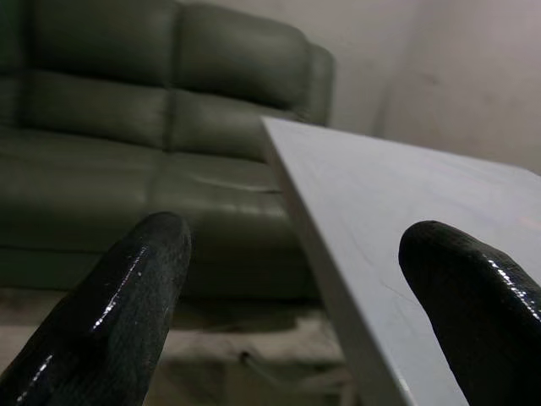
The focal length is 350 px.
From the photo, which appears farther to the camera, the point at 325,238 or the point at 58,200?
the point at 58,200

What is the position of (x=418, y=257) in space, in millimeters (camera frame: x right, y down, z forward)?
(39, 15, 92)

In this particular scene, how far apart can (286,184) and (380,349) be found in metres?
0.304

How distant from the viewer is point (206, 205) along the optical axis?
93.2cm

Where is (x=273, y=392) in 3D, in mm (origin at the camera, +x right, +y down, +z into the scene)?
(2, 517, 921)

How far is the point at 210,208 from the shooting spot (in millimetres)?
931

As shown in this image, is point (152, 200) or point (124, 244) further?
point (152, 200)

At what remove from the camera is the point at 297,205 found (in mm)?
441

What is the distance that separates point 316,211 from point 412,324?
17.2cm

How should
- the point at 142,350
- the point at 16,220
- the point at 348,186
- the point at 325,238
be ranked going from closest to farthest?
the point at 142,350
the point at 325,238
the point at 348,186
the point at 16,220

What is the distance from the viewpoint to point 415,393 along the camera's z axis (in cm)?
19.8

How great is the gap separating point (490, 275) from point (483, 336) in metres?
0.012

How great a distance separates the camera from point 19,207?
2.705 ft

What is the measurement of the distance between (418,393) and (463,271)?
16.3 centimetres

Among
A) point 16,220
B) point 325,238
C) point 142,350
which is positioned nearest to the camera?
point 142,350

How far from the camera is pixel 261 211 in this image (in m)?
0.971

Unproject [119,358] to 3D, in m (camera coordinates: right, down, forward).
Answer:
(-0.027, 0.028, 0.061)

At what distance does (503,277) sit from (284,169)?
0.456m

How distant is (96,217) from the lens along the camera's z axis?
2.835 ft

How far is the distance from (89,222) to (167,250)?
0.899 m

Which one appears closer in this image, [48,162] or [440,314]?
[440,314]

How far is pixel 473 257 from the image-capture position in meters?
0.074

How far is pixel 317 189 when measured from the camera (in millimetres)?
467
